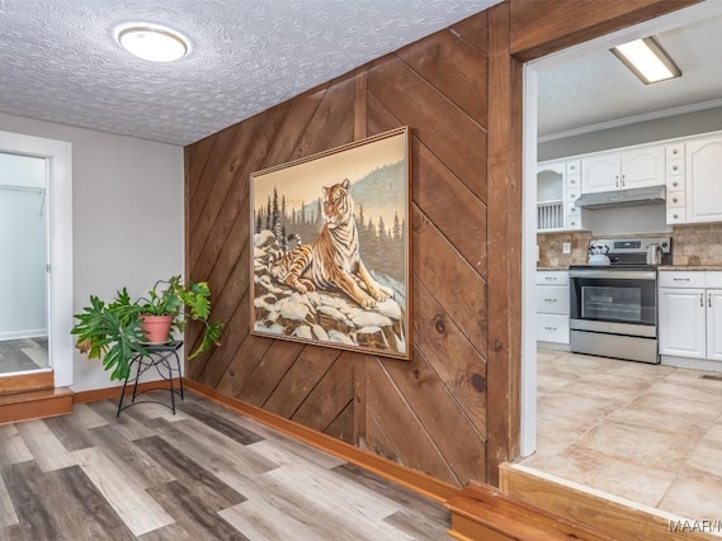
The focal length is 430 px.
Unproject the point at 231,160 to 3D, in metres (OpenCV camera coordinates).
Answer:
(-1.14, -0.97, 3.74)

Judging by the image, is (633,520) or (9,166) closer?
(633,520)

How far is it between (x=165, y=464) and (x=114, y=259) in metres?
2.22

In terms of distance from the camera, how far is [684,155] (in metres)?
4.25

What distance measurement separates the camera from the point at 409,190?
7.71 ft

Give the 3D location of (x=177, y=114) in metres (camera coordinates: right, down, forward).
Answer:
(-1.49, -1.26, 3.43)

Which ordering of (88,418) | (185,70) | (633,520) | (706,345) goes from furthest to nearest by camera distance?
(706,345) > (88,418) > (185,70) > (633,520)

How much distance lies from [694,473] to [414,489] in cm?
125

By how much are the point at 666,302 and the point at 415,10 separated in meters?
3.74

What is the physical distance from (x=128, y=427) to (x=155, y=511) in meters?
1.32

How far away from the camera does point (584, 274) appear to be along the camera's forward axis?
470cm

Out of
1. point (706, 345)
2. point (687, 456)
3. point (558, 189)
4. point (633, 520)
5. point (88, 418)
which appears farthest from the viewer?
point (558, 189)

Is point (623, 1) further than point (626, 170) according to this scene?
No

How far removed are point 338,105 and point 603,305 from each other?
3.52 meters

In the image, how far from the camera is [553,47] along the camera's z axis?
1.92 meters

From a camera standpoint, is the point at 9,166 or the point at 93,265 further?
the point at 9,166

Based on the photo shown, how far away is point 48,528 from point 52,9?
241 cm

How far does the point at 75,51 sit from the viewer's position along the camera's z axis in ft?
7.77

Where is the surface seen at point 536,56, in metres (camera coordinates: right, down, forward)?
(0.79, -0.97, 2.00)

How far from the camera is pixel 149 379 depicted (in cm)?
415

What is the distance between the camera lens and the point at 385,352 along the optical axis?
2.45 meters

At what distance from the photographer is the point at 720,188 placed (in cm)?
407

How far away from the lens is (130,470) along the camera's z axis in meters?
2.47
